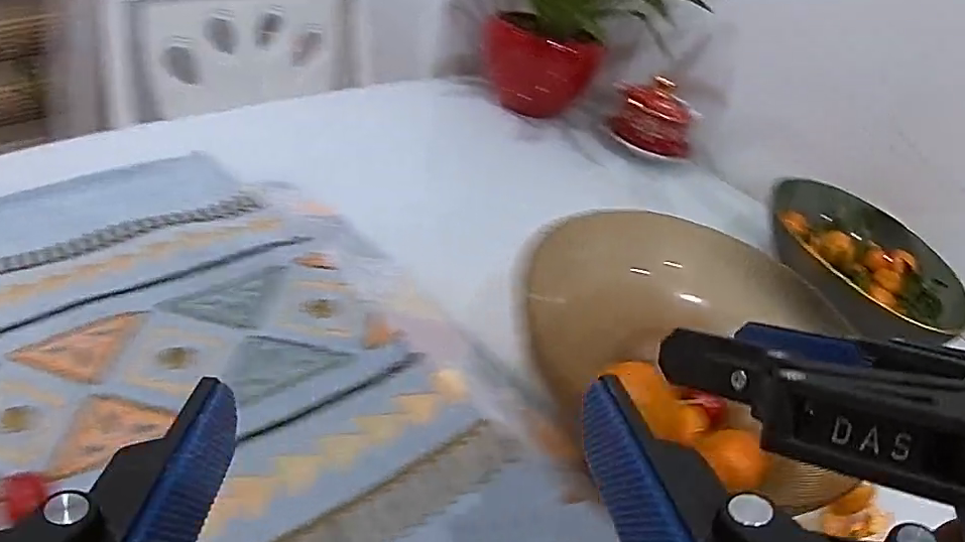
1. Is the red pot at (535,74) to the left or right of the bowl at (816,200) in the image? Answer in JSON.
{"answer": "left"}
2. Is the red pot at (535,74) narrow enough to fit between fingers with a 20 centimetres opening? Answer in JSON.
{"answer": true}
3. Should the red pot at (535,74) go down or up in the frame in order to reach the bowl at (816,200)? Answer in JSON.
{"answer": "down"}
